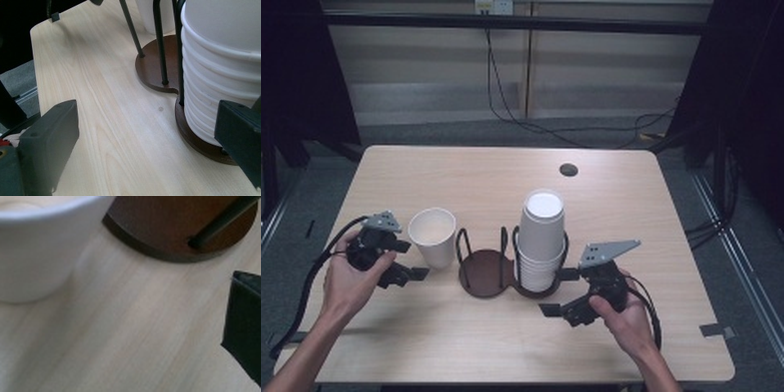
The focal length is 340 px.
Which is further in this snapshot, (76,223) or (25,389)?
(25,389)

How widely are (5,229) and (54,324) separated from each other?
10.6 centimetres

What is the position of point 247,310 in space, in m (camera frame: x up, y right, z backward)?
(-0.003, 0.026, -0.083)

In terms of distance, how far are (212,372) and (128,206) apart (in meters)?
0.101

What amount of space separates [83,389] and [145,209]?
0.346 ft

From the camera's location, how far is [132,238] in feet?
0.625

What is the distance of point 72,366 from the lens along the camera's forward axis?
0.550ft

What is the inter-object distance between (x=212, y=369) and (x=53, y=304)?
90mm

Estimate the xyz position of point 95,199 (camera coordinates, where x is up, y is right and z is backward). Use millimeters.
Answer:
(21, -8, -74)

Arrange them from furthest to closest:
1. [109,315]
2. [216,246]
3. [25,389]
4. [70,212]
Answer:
[216,246]
[109,315]
[25,389]
[70,212]

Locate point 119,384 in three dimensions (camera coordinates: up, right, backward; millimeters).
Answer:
(-45, -7, -172)

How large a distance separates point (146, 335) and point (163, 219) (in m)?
0.066

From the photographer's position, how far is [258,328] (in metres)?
0.081

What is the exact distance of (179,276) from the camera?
202mm

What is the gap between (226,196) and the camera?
0.217 metres

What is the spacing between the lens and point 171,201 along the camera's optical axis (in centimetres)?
20.4

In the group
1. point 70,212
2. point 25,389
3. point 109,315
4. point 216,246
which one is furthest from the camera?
point 216,246

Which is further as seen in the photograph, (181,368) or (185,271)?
(185,271)

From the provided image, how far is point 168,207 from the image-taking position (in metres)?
0.202

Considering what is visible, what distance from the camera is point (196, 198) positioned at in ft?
0.689

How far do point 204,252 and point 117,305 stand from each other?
58mm

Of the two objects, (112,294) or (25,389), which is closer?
(25,389)

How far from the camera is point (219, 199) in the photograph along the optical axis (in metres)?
0.215
